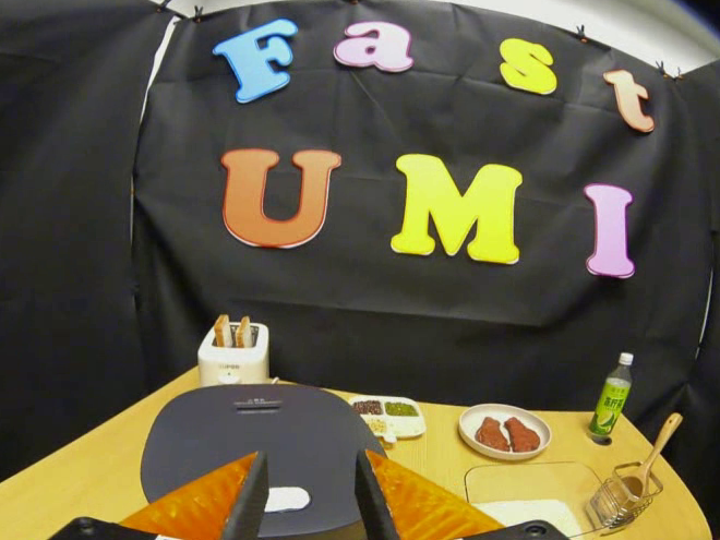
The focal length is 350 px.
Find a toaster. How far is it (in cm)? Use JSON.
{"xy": [231, 358], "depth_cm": 58.9}
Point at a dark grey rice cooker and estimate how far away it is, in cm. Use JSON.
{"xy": [272, 432], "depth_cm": 30.5}
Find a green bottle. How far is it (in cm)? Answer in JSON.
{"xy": [613, 406], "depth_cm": 52.9}
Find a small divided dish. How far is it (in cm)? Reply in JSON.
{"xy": [388, 411], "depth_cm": 71.9}
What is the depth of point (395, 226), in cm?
86.2
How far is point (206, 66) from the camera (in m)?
0.769
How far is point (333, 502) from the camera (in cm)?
21.8
